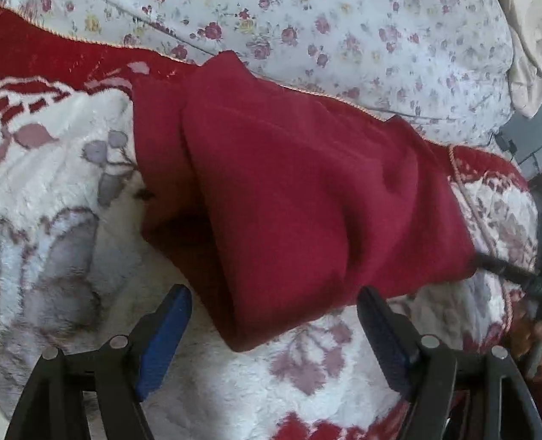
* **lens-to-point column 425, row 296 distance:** 0.24 meters
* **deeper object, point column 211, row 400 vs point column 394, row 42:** point column 394, row 42
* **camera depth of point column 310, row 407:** 0.14 meters
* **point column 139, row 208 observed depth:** 0.15 meters
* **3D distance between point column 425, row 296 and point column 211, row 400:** 0.24 meters
